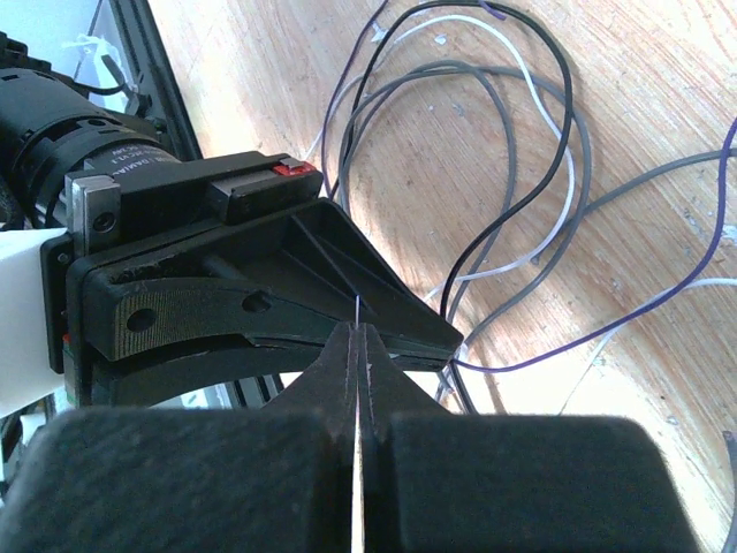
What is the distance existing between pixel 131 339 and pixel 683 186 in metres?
0.183

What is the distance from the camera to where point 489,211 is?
205mm

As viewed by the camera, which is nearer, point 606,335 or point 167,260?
point 167,260

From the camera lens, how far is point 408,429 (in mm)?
34

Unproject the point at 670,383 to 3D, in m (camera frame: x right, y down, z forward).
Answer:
(0.105, 0.036, 0.158)

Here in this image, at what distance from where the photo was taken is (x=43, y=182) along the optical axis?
15.5 centimetres

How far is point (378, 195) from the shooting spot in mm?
250

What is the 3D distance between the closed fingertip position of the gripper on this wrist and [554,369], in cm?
9.0

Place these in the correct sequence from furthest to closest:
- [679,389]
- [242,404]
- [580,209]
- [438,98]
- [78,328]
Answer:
[242,404] > [438,98] > [580,209] > [679,389] > [78,328]

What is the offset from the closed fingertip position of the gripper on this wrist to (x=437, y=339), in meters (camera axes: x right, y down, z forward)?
(0.030, 0.004, 0.018)

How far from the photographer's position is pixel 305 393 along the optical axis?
0.087m

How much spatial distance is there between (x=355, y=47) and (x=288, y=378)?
0.210 metres

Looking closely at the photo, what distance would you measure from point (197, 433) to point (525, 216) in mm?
183

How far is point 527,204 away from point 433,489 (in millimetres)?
180

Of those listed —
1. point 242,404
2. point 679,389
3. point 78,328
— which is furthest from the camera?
point 242,404

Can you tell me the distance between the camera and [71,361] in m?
0.129

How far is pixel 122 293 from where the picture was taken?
0.111 meters

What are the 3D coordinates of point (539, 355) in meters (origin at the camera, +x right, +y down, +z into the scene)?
(0.070, 0.032, 0.189)

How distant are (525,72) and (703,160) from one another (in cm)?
7.8

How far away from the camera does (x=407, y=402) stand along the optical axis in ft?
0.274

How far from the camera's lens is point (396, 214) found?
9.50 inches

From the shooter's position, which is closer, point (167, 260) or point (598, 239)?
point (167, 260)

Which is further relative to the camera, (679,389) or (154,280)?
(679,389)

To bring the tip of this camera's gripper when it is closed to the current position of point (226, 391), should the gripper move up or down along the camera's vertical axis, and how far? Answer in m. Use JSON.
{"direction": "down", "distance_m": 0.067}

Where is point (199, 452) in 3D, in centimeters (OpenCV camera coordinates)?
(-1.2, 1.2, 3.2)

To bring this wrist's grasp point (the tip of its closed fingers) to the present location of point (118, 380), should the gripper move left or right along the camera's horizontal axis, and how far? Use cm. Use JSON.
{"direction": "left", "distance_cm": 6.6}

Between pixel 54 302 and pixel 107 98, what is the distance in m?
0.412
